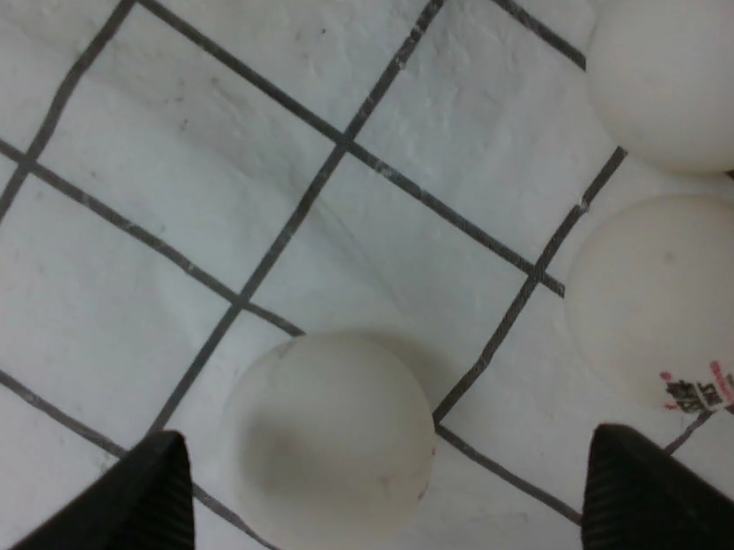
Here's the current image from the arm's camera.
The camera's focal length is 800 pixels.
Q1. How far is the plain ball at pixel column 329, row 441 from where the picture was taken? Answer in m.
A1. 0.144 m

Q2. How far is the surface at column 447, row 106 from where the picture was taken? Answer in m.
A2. 0.160 m

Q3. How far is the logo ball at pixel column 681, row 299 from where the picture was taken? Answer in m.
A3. 0.133 m

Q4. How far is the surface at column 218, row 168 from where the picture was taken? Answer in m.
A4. 0.158 m

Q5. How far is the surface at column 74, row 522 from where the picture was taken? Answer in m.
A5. 0.089 m

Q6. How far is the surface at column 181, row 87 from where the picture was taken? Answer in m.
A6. 0.155 m

